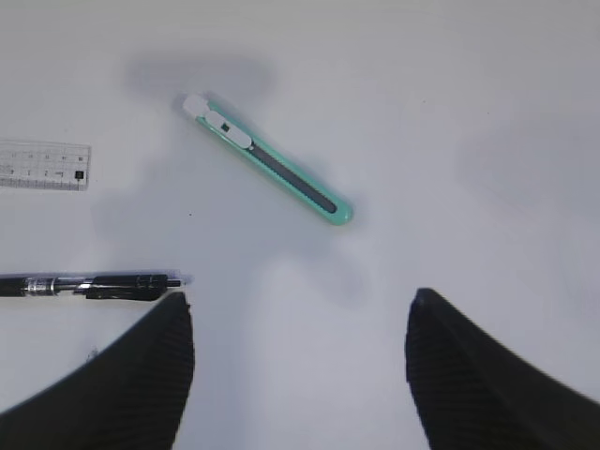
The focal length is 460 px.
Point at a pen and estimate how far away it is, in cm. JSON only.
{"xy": [144, 288], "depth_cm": 28.0}
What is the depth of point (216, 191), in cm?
29.8
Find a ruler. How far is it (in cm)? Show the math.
Position in the image: (52, 166)
Edges: (42, 189), (45, 143)
Size in the image = √((45 − 42)² + (189 − 143)²) = 46 px
Actual size ≈ 3.0 cm
Depth = focal length × actual size / size in the image = 460 × 3.0 / 46 = 30.0 cm
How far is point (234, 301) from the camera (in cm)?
29.0
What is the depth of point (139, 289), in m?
0.280
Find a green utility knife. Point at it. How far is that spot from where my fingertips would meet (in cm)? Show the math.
Where the fingertips would meet: at (297, 303), depth ≈ 12.1 cm
Green utility knife: at (207, 112), depth ≈ 29.1 cm
Forward = object depth − fingertip depth = 29.1 − 12.1 = 17.0 cm
Right of the fingertips ≈ -5.8 cm
Down from the fingertips ≈ -8.5 cm
Distance = √(forward² + right² + down²) = √(17.0² + (-5.8)² + (-8.5)²) = 19.9 cm
